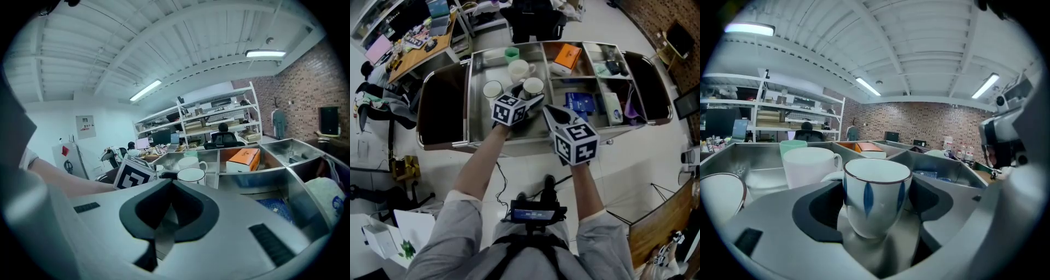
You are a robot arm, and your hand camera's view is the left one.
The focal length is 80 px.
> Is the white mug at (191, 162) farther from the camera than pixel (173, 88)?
Nope
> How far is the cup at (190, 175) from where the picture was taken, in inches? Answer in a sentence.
The depth of the cup at (190, 175) is 9.0 in.
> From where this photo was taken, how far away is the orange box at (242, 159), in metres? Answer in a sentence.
In camera coordinates, the orange box at (242, 159) has a depth of 0.236 m.
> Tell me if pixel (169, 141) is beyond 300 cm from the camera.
Nope
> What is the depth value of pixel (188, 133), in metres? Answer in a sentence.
Measured from the camera, pixel (188, 133) is 2.199 m away.
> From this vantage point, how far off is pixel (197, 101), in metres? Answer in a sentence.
Seen from the camera, pixel (197, 101) lies at a depth of 2.051 m.
